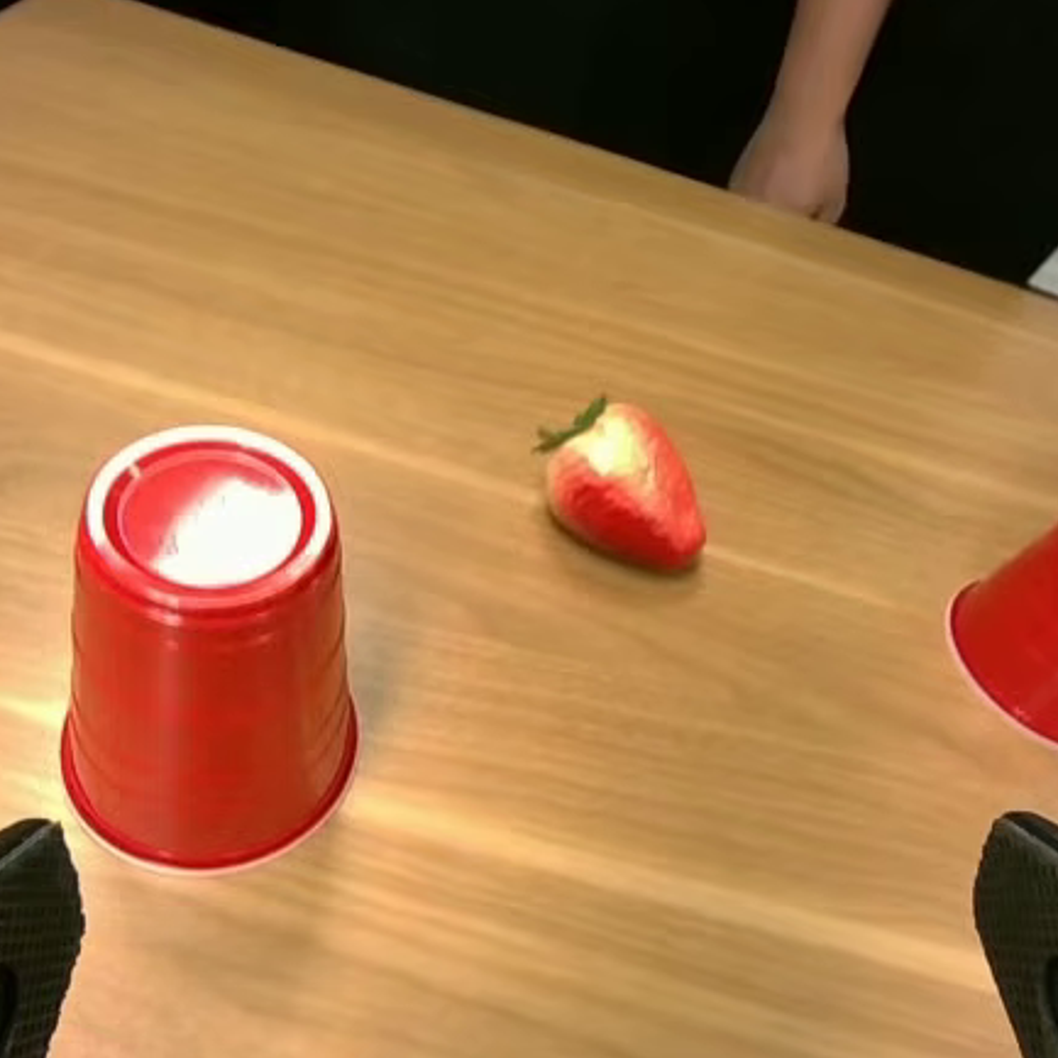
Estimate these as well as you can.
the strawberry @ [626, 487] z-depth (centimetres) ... 38.8
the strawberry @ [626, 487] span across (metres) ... 0.057
